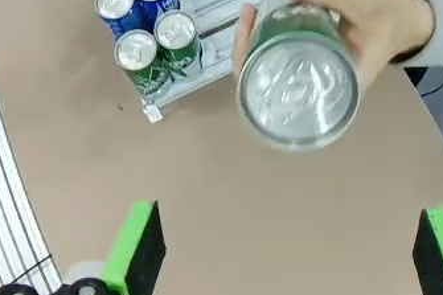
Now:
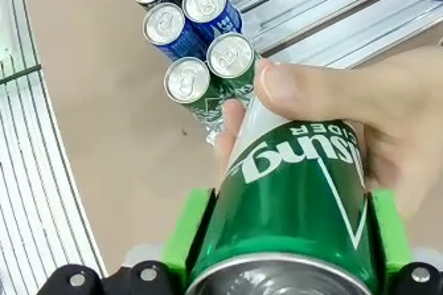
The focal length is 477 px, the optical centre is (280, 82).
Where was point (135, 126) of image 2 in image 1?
[75, 101]
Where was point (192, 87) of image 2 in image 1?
[140, 56]
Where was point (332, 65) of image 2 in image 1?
hidden
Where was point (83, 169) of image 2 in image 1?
[23, 143]
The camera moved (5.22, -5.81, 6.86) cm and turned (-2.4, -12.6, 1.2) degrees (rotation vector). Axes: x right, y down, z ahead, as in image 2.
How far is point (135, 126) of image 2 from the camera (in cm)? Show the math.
Same point in image 1: (75, 101)
Lens distortion: too large to triangulate
Depth by eye ≈ 65.5 cm
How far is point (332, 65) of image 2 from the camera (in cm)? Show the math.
Same point in image 1: hidden, so can't triangulate
Depth by eye ≈ 62.5 cm
